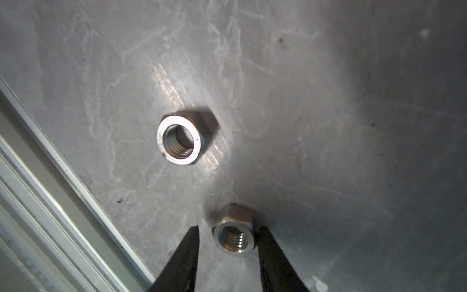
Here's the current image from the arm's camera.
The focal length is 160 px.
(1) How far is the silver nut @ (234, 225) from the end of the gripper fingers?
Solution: 1.1 centimeters
